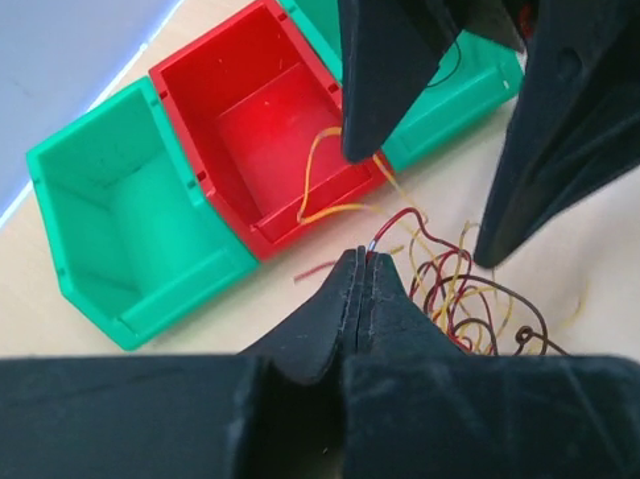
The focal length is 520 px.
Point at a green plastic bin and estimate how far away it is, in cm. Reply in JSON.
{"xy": [143, 250], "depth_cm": 44.3}
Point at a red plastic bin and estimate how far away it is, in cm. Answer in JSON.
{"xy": [248, 94], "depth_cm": 47.8}
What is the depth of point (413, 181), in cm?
41.1
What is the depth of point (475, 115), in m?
0.39
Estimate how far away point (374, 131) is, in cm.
22.6
